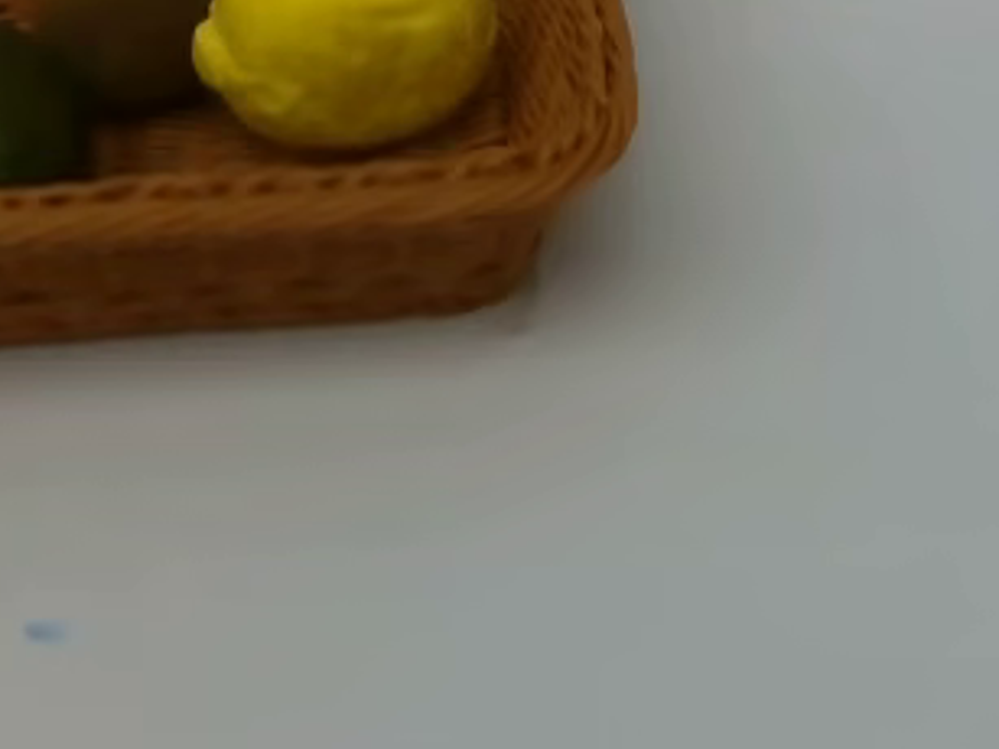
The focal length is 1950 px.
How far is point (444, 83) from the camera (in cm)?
56.6
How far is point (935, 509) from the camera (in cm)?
50.4
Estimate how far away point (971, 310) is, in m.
0.56
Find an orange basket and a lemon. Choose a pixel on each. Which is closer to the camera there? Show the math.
Orange basket: pixel (203, 229), depth ≈ 48.1 cm
Lemon: pixel (349, 34), depth ≈ 54.0 cm
Compare the depths: 48.1 < 54.0
Answer: orange basket
